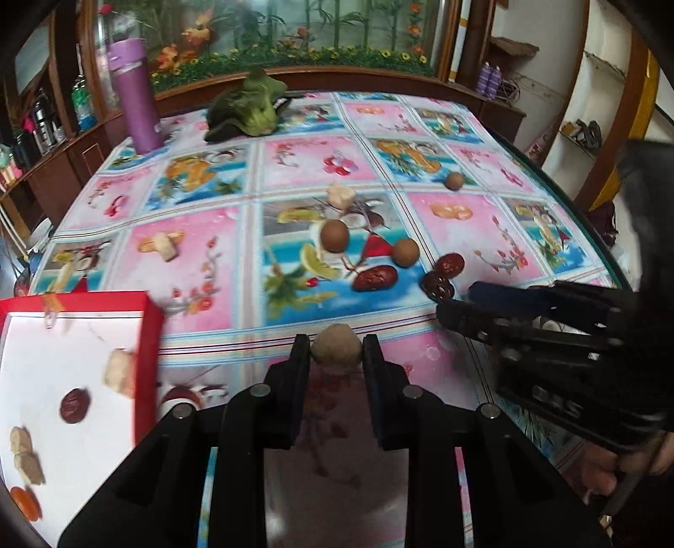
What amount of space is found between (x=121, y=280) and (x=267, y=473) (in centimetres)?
19.3

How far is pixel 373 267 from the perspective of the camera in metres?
0.19

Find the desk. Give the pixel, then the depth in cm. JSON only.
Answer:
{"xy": [202, 261], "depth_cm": 18.7}

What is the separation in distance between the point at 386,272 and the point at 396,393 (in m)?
0.11

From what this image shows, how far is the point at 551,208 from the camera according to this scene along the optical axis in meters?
0.29

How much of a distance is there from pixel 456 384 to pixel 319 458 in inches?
3.69

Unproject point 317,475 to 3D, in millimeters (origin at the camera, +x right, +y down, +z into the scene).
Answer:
(-9, 104, 107)

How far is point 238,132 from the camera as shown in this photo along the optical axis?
324 mm

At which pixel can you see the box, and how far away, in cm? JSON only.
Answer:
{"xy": [152, 321], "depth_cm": 13.6}

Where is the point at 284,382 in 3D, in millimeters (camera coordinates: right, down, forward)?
(-17, 36, 83)

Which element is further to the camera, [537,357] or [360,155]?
[360,155]

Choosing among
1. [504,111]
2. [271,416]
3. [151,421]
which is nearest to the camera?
[271,416]

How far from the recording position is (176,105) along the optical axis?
31.86 inches

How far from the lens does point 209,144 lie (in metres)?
0.32

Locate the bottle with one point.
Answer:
(134, 95)

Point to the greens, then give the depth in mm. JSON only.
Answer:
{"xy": [253, 108], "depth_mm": 284}

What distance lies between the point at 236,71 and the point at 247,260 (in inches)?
46.95

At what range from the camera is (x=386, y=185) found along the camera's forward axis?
260mm

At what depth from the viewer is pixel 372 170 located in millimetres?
277

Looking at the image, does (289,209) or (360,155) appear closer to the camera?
(289,209)

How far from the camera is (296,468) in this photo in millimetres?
109
